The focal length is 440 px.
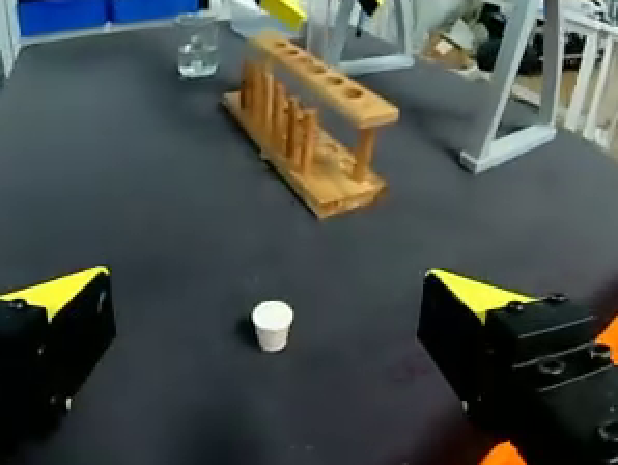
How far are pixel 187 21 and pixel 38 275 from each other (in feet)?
1.398

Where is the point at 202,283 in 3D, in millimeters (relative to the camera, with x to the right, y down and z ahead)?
(-71, 36, 291)

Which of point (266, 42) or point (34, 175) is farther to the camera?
point (266, 42)

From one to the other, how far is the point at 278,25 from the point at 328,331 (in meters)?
0.626

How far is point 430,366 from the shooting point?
248 mm

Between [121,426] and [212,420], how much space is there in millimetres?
48

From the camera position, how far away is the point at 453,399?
22.9cm

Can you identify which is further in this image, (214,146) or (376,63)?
(376,63)

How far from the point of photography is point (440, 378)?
0.241 m

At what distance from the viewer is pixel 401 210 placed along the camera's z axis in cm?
36.7

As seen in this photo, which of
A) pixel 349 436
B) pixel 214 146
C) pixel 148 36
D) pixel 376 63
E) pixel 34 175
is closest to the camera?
pixel 349 436

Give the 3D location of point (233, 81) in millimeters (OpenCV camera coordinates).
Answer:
(-105, -207, 574)

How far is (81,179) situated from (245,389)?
25.7 centimetres

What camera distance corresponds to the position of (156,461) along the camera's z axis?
19.1 cm

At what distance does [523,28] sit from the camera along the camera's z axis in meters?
0.340

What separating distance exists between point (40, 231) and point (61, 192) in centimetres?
5.6

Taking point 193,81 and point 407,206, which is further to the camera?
point 193,81

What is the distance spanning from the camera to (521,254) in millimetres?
324

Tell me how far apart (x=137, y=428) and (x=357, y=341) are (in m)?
0.135

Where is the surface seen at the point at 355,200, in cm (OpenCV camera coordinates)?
(3.9, -2.6, 36.3)

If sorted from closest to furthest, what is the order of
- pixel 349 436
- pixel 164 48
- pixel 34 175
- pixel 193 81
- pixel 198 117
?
pixel 349 436 → pixel 34 175 → pixel 198 117 → pixel 193 81 → pixel 164 48

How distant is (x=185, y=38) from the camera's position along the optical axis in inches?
21.61

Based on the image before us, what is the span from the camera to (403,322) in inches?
10.81
